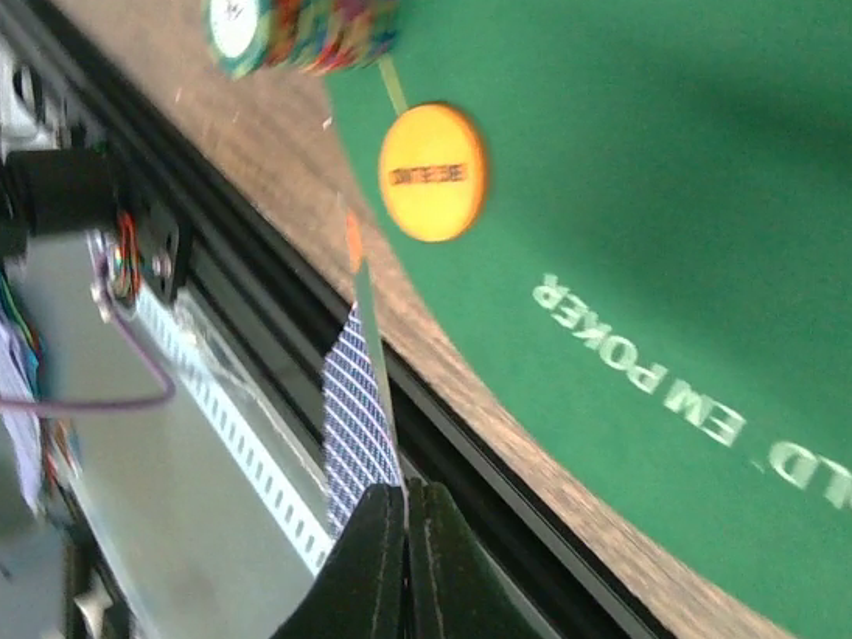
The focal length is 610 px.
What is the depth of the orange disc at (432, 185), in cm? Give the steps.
True size ≈ 4.8 cm
Edges: (432, 104), (432, 241)
Size in pixels = 241 - 104 = 137 px
Depth = focal length · true size / size in pixels = 610 · 4.8 / 137 = 21.4 cm
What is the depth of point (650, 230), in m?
0.170
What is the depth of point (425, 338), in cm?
24.7
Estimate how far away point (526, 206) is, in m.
0.198
